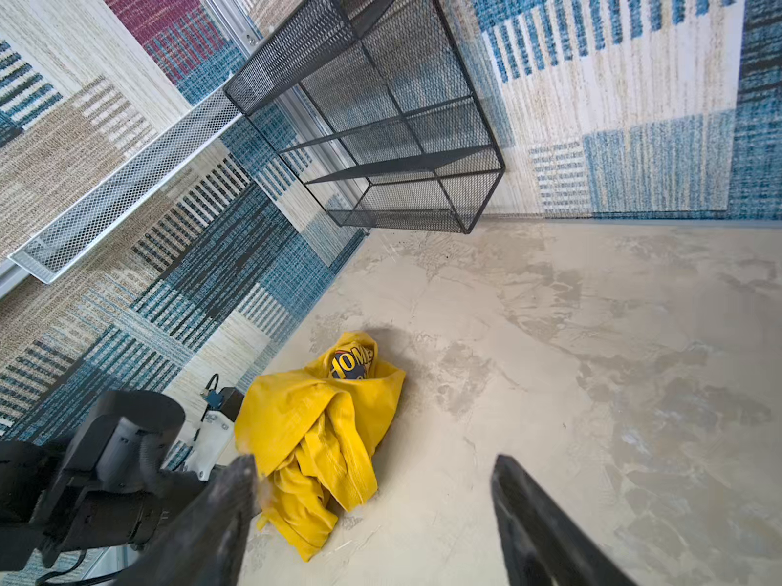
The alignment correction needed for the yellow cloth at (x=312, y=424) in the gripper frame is 5.8 centimetres left and 17.1 centimetres down.
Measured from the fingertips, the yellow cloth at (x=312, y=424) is 25.1 centimetres away.
